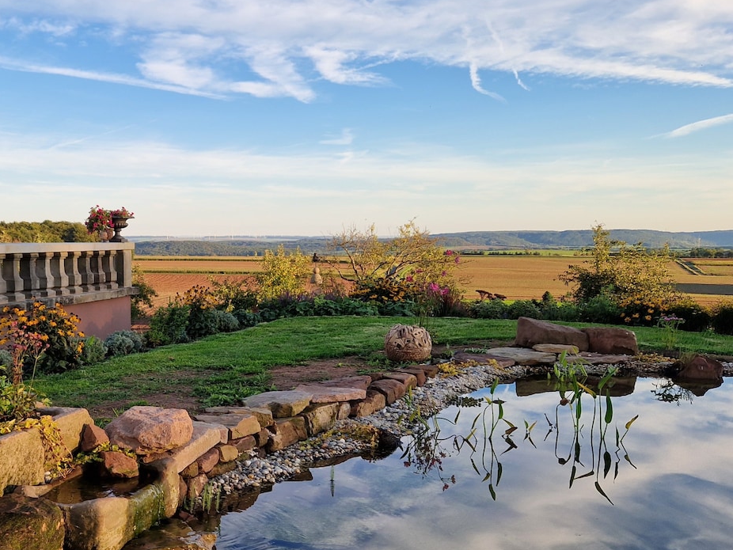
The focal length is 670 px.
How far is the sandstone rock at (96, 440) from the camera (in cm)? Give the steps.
Edges: (79, 440), (109, 440)
Actual span ≈ 22.6 cm
Span in pixels = 109 - 79 = 30 px
Depth = focal length × actual span / span in pixels = 670 × 22.6 / 30 = 504.7 cm
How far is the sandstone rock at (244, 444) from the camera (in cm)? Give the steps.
Edges: (227, 443), (254, 436)
Actual span ≈ 25.8 cm
Span in pixels = √((254 - 227)² + (443 - 436)²) = 28 px
Depth = focal length × actual span / span in pixels = 670 × 25.8 / 28 = 617.4 cm
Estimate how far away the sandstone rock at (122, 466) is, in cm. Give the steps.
Edges: (102, 464), (138, 464)
Actual span ≈ 26.9 cm
Span in pixels = 138 - 102 = 36 px
Depth = focal length × actual span / span in pixels = 670 × 26.9 / 36 = 500.6 cm
